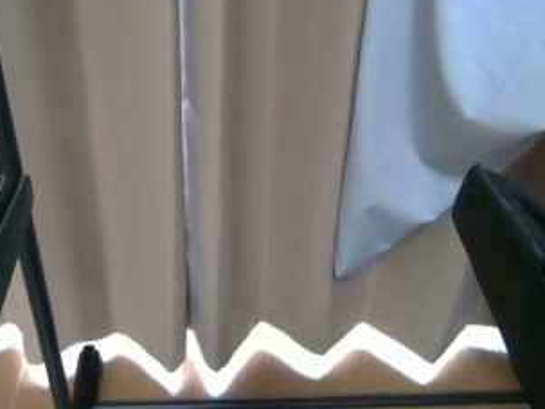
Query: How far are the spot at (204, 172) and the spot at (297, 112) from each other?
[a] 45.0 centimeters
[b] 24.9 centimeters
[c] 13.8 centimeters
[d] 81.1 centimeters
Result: [c] 13.8 centimeters
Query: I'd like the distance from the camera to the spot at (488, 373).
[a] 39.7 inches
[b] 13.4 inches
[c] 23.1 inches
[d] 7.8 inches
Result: [a] 39.7 inches
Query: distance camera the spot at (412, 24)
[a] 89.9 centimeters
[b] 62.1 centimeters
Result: [b] 62.1 centimeters
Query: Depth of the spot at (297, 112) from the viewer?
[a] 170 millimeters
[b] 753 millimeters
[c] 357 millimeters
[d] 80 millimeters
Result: [b] 753 millimeters
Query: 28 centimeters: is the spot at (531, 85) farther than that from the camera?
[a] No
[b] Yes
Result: [b] Yes
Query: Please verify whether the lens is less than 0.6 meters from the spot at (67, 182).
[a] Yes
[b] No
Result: [b] No
